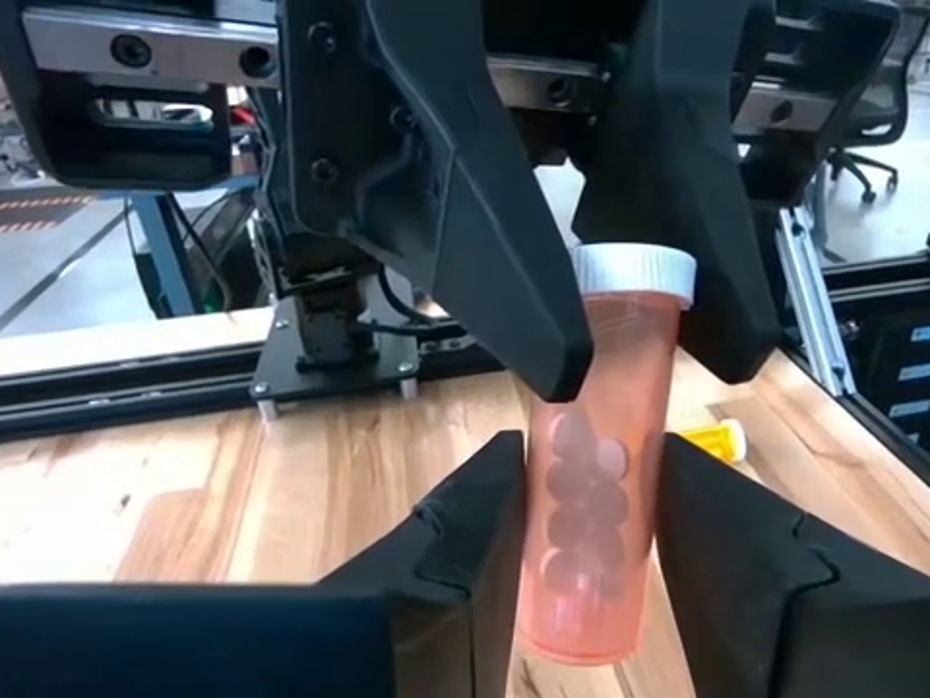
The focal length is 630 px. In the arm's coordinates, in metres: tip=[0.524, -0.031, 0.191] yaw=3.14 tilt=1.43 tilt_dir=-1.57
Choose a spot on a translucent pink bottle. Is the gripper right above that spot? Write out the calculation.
Translucent pink bottle: pixel (584, 508)
Where the gripper would land: (599, 464)
Gap right in the picture ≈ -0.004 m
Gap up in the picture ≈ -0.014 m
Picture right, in the arm's axes = (cos(yaw), sin(yaw)) = (cos(3.14), sin(3.14)) = (-1.000, 0.002)
Picture up, in the arm's axes = (-sin(yaw), cos(yaw)) = (-0.002, -1.000)
Move = gap right × picture right + gap up × picture up = -0.004 × (-1.000, 0.002) + (-0.014) × (-0.002, -1.000) = (0.004, 0.014) m
New position = tip + move = (0.524, -0.031) + (0.004, 0.014) = (0.528, -0.017) m
Distance to move = √(0.004² + 0.014²) = 0.015 m
Lined up (within 0.02 m)? 0.015 < 0.02, so yes
